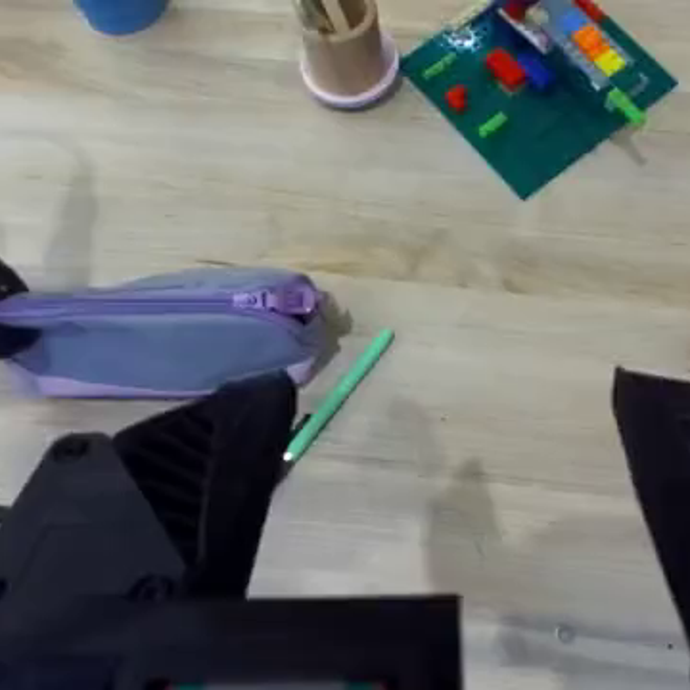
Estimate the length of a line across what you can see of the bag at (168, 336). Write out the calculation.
Physical size ~ 20.3 cm
Endpoints: (12, 357), (318, 316)
Size in pixels = sqrt((318 - 12)**2 + (357 - 316)**2) = 309 px
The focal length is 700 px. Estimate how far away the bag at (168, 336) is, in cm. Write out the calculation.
Depth = focal length * physical size / size in pixels = 700 * 20.3 / 309 = 46.0 cm
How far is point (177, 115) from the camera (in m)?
0.570
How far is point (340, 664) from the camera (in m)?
0.091
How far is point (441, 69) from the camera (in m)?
0.562
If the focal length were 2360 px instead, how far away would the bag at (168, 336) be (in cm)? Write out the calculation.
Depth = focal length * physical size / size in pixels = 2360 * 20.3 / 309 = 155.0 cm
